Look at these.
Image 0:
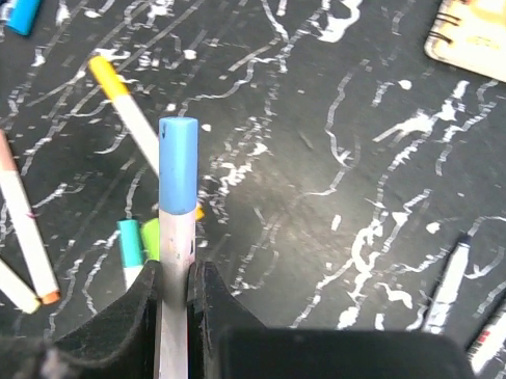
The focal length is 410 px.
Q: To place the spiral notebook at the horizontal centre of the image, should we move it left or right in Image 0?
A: left
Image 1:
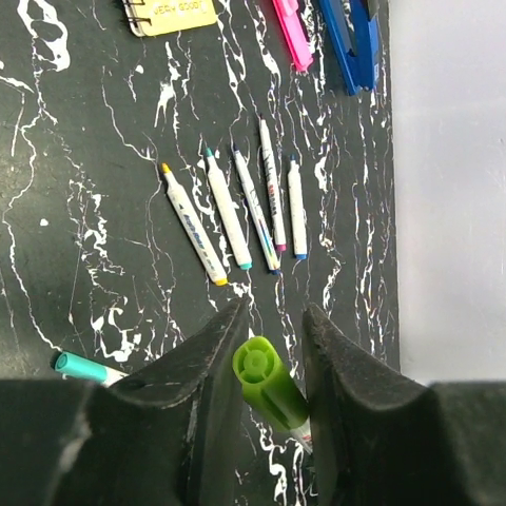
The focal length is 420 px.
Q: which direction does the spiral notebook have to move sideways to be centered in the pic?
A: right
